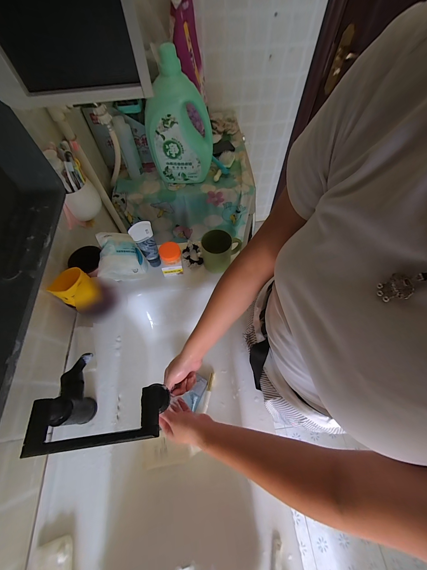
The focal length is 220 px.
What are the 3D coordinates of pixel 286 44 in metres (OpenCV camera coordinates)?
(0.309, -1.019, 0.919)

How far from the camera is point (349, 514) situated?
0.732 feet

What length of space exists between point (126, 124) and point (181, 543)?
1.15 m

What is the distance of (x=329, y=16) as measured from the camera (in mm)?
865

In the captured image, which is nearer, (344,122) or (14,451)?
(344,122)

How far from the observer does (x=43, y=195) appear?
432 mm

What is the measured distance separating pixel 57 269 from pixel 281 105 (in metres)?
1.29

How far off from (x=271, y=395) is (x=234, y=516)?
0.29 metres

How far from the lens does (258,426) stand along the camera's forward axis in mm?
476

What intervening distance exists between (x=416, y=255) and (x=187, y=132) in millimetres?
772

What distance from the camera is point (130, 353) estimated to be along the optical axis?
2.058 feet

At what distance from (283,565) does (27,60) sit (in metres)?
1.01

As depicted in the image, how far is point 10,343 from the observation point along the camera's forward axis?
299 millimetres

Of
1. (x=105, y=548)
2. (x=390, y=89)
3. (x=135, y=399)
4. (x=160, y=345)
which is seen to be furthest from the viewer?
(x=160, y=345)

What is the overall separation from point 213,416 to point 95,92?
0.70 m

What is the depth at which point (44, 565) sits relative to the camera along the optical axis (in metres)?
0.36

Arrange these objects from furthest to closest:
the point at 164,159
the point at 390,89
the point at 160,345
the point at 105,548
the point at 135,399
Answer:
the point at 164,159, the point at 160,345, the point at 135,399, the point at 105,548, the point at 390,89

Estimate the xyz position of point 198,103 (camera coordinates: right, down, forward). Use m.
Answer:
(-0.048, -0.585, 0.698)

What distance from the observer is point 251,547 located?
1.347 ft

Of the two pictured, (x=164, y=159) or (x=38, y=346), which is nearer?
(x=38, y=346)

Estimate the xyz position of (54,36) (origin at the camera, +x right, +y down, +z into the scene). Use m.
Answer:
(-0.250, -0.390, 0.340)

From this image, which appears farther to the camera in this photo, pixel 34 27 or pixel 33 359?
pixel 33 359

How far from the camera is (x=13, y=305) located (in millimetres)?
321
